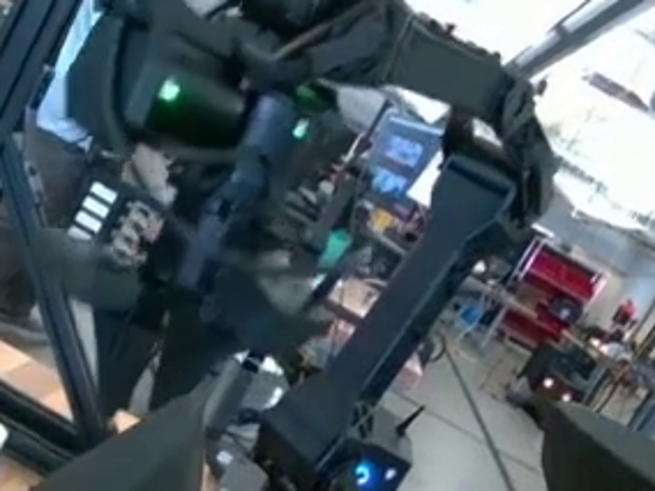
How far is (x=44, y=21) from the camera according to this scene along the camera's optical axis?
579 mm

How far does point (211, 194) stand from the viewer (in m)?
0.397

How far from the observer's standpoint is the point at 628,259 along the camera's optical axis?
5.254m

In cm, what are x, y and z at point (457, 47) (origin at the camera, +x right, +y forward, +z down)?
(8.0, 47.7, -12.2)

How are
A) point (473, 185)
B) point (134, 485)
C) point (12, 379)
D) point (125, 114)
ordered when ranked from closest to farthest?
point (134, 485) < point (125, 114) < point (473, 185) < point (12, 379)

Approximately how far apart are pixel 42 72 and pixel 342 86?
0.292 meters

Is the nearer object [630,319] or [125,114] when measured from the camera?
[125,114]

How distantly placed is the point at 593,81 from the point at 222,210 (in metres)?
5.153

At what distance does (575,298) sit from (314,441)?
5.087 metres

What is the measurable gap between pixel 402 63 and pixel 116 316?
0.718ft

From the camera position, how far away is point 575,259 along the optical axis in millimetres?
5333

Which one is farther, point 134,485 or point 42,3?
point 42,3

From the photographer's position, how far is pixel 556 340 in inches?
211.08

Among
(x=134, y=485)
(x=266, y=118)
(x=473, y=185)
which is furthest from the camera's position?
(x=473, y=185)

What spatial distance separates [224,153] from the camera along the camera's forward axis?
386mm

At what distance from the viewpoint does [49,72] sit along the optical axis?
1.932ft

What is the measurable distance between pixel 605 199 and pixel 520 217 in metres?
4.960

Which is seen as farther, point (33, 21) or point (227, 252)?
point (33, 21)

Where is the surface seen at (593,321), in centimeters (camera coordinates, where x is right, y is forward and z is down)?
(187.9, 529.9, 54.3)

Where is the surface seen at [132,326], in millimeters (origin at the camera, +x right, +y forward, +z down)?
(-102, 388, 43)

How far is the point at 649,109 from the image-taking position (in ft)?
16.853

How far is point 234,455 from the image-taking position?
2.480ft

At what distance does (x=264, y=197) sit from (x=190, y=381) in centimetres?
11.6
